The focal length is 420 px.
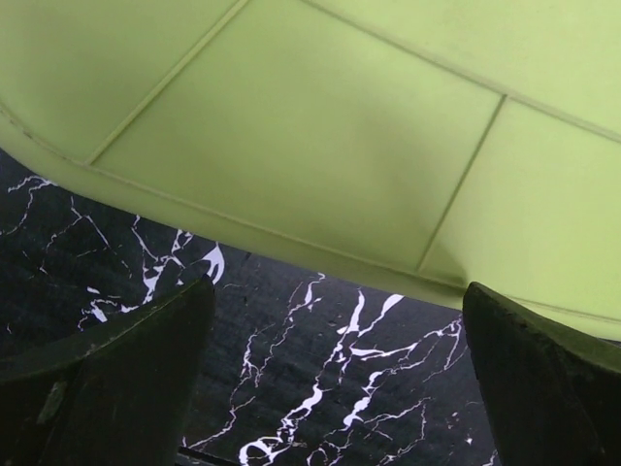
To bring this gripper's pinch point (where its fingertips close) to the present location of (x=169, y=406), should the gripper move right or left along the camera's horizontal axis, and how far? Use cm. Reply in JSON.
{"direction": "left", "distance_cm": 4.7}

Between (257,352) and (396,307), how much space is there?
0.088 m

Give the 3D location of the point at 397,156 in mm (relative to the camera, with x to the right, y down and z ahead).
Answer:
(27, -24, 131)

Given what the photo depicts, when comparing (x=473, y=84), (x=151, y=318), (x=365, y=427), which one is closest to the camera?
(x=151, y=318)

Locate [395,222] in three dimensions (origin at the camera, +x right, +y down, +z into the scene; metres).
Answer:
(0.028, -0.003, 0.135)

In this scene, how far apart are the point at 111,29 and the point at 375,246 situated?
9.6 centimetres

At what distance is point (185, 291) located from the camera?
12.9 centimetres

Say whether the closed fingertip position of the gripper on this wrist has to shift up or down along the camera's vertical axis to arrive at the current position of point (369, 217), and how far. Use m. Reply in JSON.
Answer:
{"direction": "up", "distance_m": 0.025}

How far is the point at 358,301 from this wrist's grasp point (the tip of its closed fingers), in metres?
0.098

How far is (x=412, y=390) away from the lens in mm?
278

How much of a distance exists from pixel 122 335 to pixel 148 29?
7.9 centimetres

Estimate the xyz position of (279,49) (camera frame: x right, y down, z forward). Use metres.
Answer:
(-0.009, -0.052, 0.121)

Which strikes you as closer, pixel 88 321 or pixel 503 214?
pixel 503 214

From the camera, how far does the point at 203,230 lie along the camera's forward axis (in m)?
0.127

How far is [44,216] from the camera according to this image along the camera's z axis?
0.211 meters

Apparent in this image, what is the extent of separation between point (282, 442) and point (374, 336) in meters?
0.107

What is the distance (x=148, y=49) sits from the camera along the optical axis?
115 millimetres

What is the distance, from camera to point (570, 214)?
139 millimetres

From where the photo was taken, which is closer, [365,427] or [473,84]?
[473,84]

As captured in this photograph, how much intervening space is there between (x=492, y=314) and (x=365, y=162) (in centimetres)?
5.9

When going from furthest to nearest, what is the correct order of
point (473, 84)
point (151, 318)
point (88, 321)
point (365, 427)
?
point (365, 427) > point (88, 321) > point (473, 84) > point (151, 318)

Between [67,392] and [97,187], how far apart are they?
0.205 ft

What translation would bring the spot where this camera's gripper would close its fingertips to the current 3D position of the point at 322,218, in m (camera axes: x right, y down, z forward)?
(-0.005, -0.025, -0.017)

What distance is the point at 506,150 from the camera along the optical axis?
133 millimetres

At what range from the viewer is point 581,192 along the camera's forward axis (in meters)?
0.137

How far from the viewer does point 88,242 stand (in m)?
0.218
